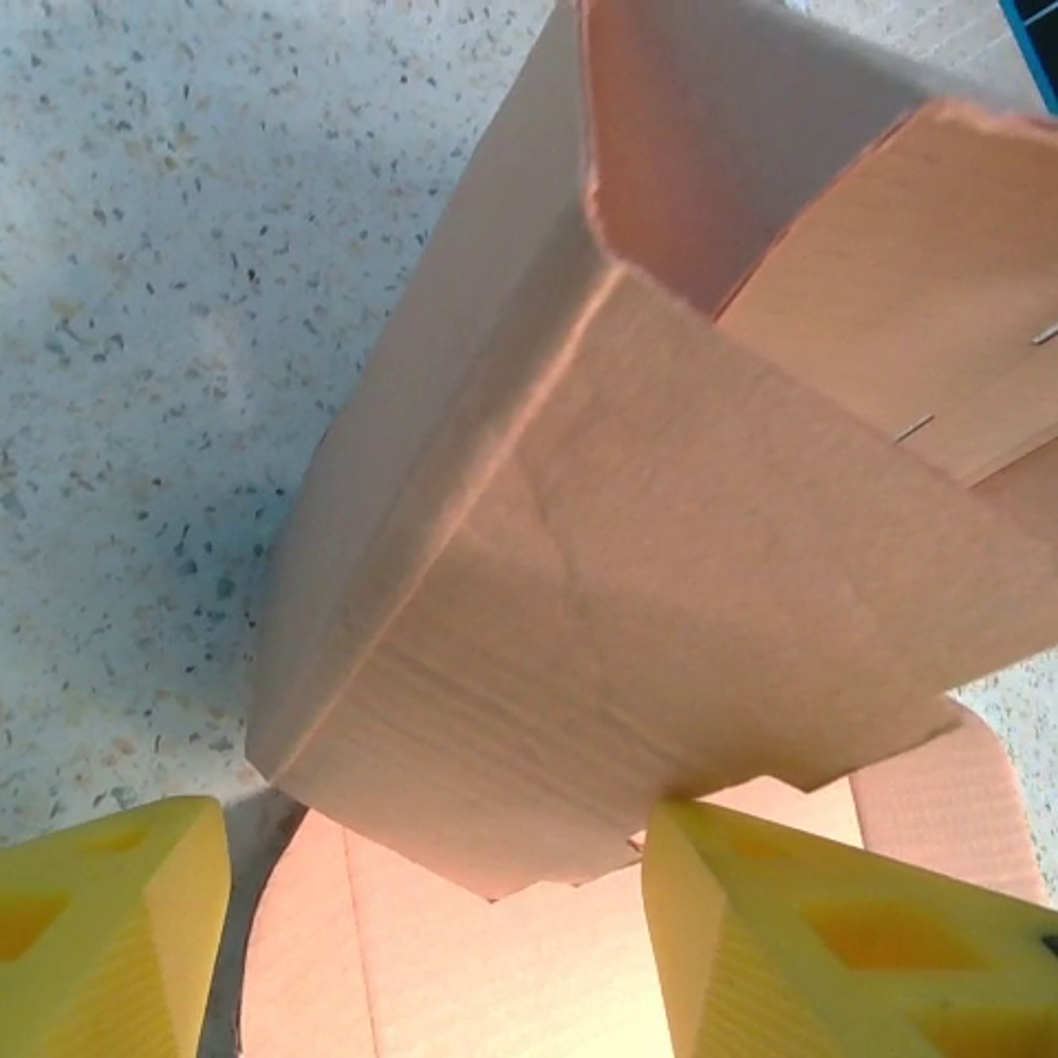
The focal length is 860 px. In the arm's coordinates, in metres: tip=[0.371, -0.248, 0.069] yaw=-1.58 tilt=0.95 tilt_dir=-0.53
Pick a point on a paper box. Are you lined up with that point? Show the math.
Paper box: pixel (616, 552)
Going straight down, the gripper lands at: (338, 836)
Offset right in the picture ≈ -0.007 m (as if seen from straight overhead; perspective puts the point's pixel right of the landing spot)
Offset up in the picture ≈ 0.024 m
Picture right, in the arm's axes = (cos(yaw), sin(yaw)) = (cos(-1.58), sin(-1.58)) = (-0.009, -1.000)
Picture up, in the arm's axes = (-sin(yaw), cos(yaw)) = (1.000, -0.009)
Move = offset right × picture right + offset up × picture up = -0.007 × (-0.009, -1.000) + 0.024 × (1.000, -0.009) = (0.024, 0.007) m
Target = tip + move = (0.371, -0.248) + (0.024, 0.007) = (0.395, -0.241) m
Length of the move = √(0.024² + 0.007²) = 0.025 m
Lined up (within 0.02 m)? 0.025 ≥ 0.02, so no
